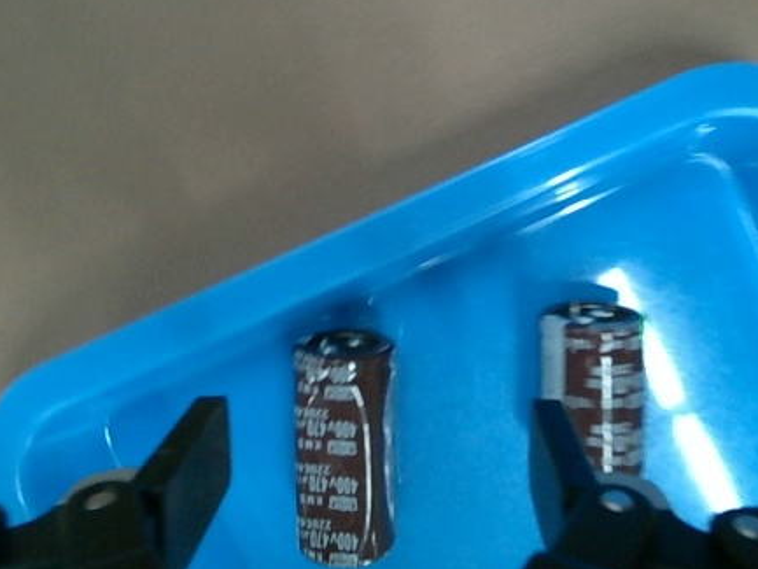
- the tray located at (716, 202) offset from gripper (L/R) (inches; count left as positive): -3.9
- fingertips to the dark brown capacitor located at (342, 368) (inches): 1.0
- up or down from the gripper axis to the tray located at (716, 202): up
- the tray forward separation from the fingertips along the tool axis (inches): 1.7
